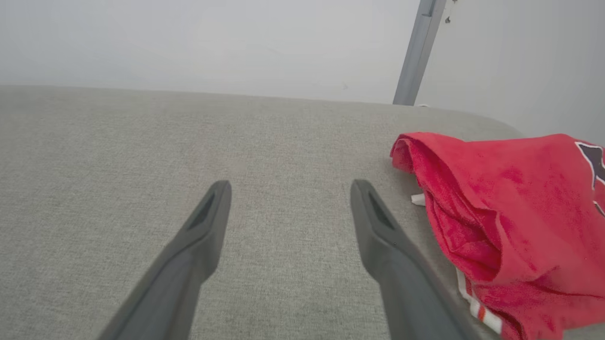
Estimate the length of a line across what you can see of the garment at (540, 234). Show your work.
Physical size ≈ 14.4 cm
Opposite edges: (514, 139), (567, 328)
Size in pixels = √((567 − 514)² + (328 − 139)²) = 196 px
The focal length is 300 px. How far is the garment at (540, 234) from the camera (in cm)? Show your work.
Depth = focal length × physical size ÷ size in pixels = 300 × 14.4 ÷ 196 = 22.0 cm
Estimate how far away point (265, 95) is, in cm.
62.9
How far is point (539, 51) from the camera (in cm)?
62.2
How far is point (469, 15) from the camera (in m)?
0.588
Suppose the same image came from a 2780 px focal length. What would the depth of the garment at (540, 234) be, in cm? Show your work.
Depth = focal length × physical size ÷ size in pixels = 2780 × 14.4 ÷ 196 = 204.2 cm
